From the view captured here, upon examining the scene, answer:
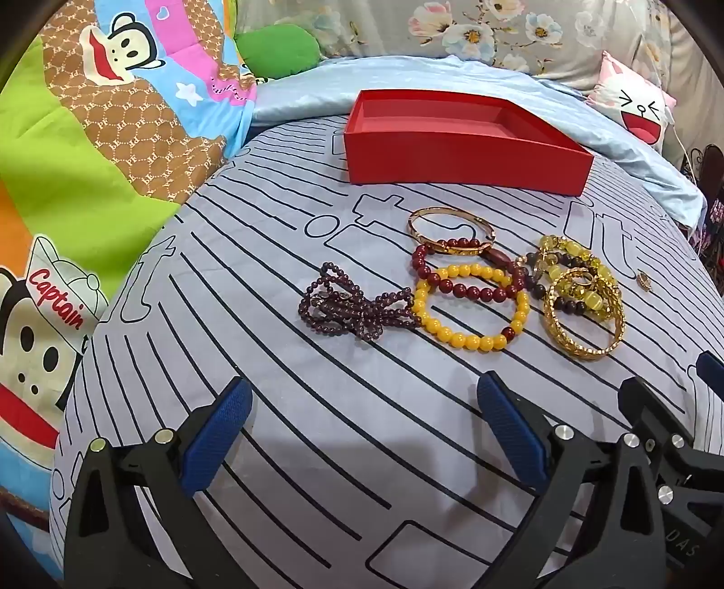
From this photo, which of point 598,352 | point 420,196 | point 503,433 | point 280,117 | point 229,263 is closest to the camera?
point 503,433

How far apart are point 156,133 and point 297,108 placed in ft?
0.758

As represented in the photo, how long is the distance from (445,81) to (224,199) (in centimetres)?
55.5

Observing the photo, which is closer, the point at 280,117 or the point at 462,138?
the point at 462,138

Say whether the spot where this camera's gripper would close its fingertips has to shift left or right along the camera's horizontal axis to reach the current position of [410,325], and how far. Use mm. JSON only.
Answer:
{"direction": "right", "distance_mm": 25}

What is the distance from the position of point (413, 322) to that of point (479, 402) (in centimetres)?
5.1

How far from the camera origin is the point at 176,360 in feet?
0.442

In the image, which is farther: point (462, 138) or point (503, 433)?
point (462, 138)

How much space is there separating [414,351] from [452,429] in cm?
4.2

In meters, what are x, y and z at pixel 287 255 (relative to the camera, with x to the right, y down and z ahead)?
(-0.050, -0.027, 0.182)

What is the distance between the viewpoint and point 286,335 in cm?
14.3

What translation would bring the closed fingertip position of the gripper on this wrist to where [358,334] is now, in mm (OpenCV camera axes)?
(-1, -15, 6)

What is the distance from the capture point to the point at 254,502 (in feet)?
0.292

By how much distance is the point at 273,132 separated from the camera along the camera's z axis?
1.222ft

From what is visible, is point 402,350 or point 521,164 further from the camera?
point 521,164

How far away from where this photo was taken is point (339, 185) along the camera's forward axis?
23.7 cm

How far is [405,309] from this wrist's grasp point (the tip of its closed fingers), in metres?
0.037

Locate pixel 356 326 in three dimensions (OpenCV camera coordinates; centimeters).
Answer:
(-0.3, 1.6, 13.8)

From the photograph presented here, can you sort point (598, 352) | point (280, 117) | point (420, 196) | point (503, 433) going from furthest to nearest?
point (280, 117)
point (420, 196)
point (598, 352)
point (503, 433)

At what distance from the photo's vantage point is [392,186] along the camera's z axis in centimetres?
22.7

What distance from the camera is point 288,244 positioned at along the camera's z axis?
0.189 metres

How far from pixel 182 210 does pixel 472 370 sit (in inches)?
11.72

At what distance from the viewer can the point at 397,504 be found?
3.44 inches

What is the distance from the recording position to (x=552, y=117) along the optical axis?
33.5cm

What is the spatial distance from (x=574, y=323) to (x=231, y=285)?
0.217 meters

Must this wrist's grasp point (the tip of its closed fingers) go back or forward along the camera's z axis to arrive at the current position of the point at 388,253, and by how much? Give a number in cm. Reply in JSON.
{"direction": "forward", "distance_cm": 4.5}

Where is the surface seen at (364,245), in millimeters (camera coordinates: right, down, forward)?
(2, -32, 181)
